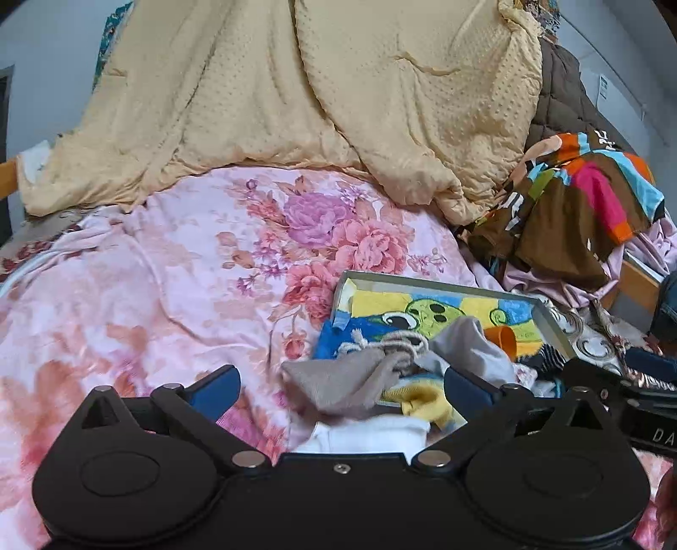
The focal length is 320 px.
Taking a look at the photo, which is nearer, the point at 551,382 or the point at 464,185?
the point at 551,382

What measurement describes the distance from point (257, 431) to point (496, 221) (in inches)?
22.00

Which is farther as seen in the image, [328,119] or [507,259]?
[328,119]

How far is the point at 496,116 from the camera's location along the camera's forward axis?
600mm

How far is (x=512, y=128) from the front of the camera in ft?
1.939

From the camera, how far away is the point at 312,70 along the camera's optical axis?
64.1cm

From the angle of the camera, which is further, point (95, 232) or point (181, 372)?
point (95, 232)

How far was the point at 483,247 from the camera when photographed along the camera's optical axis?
601mm

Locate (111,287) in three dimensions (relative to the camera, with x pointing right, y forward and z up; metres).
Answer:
(-0.233, 0.258, 0.004)

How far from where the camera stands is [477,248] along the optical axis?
615 mm

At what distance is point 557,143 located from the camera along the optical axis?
0.552 metres

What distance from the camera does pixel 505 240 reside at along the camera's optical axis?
1.863 feet

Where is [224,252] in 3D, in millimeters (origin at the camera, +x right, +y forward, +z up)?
(-179, 458, 60)

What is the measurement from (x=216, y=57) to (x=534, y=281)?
844mm

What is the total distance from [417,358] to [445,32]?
1.000m

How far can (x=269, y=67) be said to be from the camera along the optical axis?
611mm

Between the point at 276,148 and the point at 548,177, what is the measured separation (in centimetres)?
56.6
